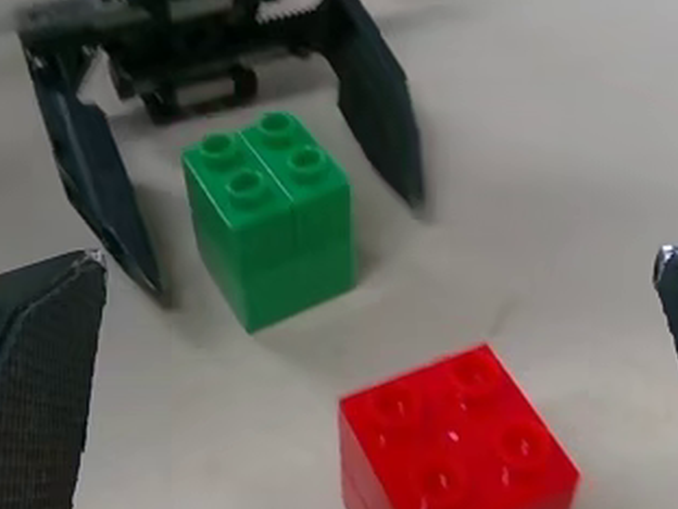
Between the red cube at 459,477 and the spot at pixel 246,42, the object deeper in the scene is the spot at pixel 246,42.
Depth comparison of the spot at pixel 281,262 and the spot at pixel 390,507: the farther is the spot at pixel 281,262.
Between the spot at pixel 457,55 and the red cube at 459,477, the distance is 181 mm.
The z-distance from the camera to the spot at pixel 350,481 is 168 mm.
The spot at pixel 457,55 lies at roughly 293 mm from the camera.
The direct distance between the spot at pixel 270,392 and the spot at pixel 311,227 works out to 39 mm.
